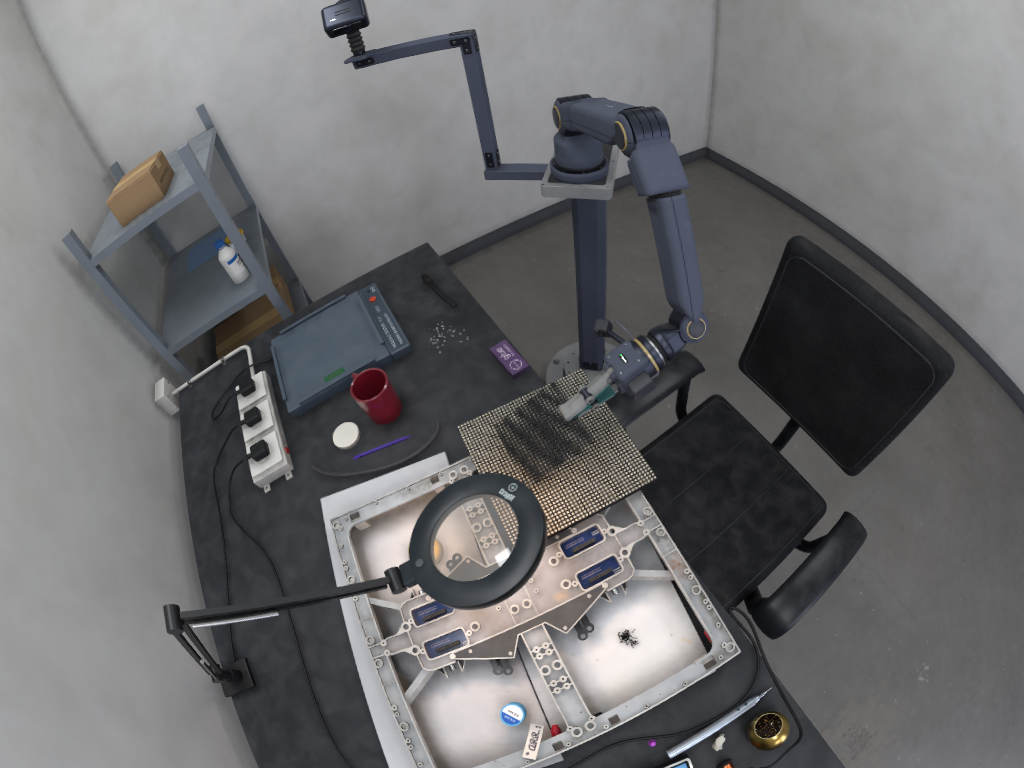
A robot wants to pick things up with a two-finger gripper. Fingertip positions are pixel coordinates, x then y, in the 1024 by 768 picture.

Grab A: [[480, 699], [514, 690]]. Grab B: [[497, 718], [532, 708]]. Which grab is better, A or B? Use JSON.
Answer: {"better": "B", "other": "misses"}

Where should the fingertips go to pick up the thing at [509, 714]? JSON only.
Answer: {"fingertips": [[502, 700], [526, 725]]}

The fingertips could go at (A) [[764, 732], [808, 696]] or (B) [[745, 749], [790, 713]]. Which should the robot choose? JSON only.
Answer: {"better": "B", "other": "finger_hits_object"}

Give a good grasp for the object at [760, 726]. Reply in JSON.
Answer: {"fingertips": [[755, 754], [777, 705]]}

